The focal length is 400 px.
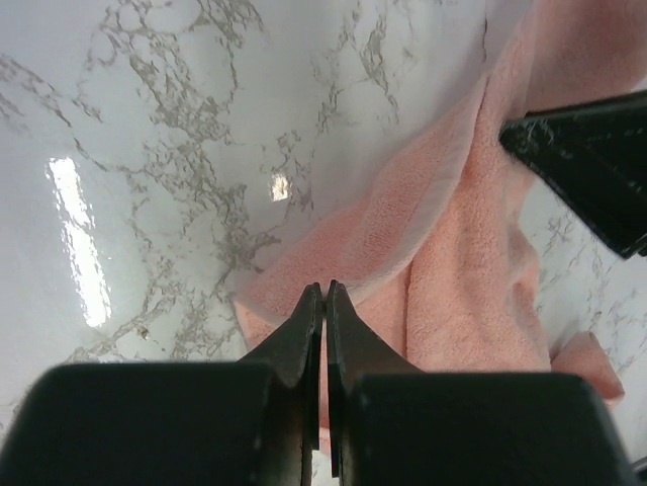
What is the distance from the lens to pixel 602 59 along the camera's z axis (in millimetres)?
225

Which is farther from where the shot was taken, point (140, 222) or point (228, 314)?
point (228, 314)

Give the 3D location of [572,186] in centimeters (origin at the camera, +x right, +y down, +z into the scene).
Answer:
(11.3, -2.7, 18.3)

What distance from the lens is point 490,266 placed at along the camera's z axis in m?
0.23

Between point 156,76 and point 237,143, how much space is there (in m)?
0.04

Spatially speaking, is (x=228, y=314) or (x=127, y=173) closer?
(x=127, y=173)

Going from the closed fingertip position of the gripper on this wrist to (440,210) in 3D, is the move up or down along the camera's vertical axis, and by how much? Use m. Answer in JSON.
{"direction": "up", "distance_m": 0.036}

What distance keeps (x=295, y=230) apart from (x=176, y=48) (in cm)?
10.2

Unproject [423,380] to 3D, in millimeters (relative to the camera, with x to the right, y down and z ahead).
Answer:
(8, 11, 33)

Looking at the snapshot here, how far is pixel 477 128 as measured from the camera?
20.9 centimetres

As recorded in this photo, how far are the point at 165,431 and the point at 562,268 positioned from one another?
0.35 m

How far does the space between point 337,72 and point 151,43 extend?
0.285 feet

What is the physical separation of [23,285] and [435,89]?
0.23m

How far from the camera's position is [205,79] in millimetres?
179

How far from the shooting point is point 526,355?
10.01 inches

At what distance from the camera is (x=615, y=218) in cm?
17.3

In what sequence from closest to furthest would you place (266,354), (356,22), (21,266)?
1. (266,354)
2. (21,266)
3. (356,22)

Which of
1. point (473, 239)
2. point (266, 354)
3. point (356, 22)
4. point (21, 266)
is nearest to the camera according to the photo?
point (266, 354)

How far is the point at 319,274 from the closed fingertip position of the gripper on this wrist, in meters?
0.05

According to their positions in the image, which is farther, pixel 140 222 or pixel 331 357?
pixel 140 222

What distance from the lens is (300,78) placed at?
0.640ft

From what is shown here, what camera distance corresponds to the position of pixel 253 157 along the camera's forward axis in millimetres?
197

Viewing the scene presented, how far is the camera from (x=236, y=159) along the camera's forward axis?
0.638 feet

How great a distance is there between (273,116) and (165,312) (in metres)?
0.11

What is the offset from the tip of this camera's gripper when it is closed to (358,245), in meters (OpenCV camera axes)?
(0.017, -0.018, 0.055)

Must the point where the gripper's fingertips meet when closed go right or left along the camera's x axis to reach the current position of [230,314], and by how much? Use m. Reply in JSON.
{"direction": "left", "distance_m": 0.052}

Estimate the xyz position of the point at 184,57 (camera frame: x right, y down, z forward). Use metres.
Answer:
(-0.064, -0.083, 0.173)
